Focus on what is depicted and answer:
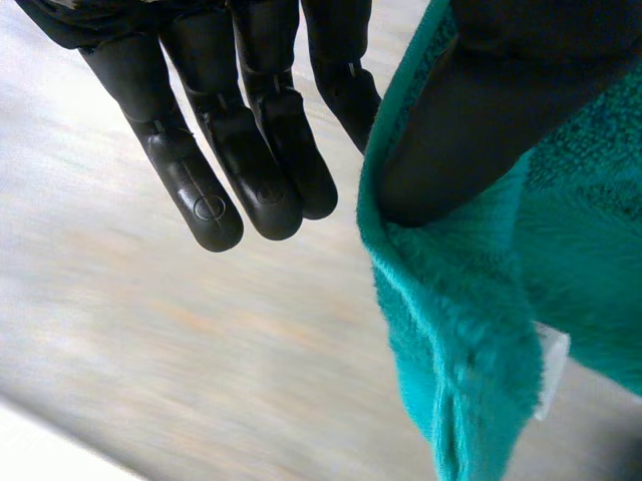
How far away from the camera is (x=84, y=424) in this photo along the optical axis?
559mm

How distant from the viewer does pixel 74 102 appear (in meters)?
0.613

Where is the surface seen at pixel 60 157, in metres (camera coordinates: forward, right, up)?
(0.606, -0.406, 0.134)

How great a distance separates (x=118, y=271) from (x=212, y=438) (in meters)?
0.274

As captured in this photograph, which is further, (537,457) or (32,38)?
(32,38)

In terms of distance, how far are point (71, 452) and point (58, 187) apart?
1.278 feet

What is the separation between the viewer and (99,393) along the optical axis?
561 mm

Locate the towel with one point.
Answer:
(472, 331)

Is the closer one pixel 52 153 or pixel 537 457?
pixel 537 457

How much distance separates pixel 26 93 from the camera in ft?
2.050

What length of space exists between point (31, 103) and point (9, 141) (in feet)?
0.230

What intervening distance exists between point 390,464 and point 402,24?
61.0 cm

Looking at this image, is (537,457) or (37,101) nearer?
(537,457)

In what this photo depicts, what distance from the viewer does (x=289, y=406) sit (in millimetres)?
530

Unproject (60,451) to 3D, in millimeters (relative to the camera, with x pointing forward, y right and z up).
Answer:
(556, -372, -296)

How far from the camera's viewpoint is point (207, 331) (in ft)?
1.812

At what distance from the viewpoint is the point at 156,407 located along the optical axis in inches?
21.64

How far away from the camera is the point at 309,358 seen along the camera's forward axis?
1.750 feet
